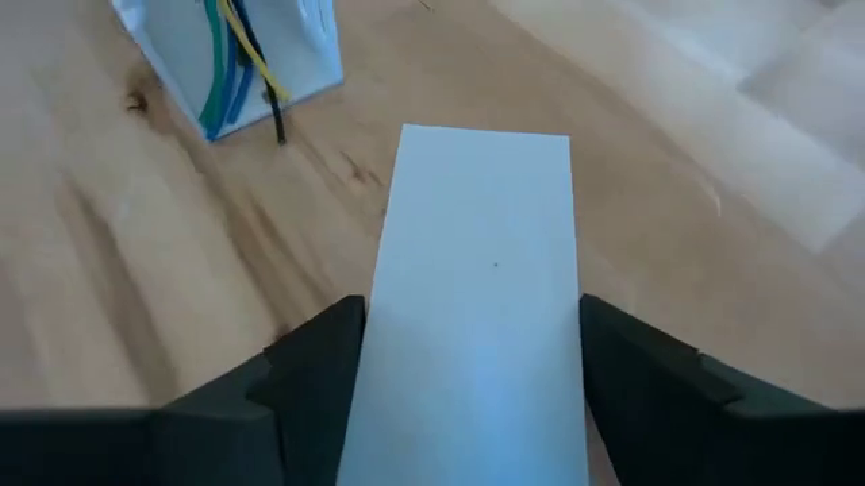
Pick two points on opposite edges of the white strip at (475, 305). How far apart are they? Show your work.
Actual size ≈ 4.5 cm
Opposite edges: (371, 305), (576, 305)
Size in the image = 576 − 371 = 205 px
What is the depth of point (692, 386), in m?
0.063
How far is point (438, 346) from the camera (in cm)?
8.9
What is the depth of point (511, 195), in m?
0.108
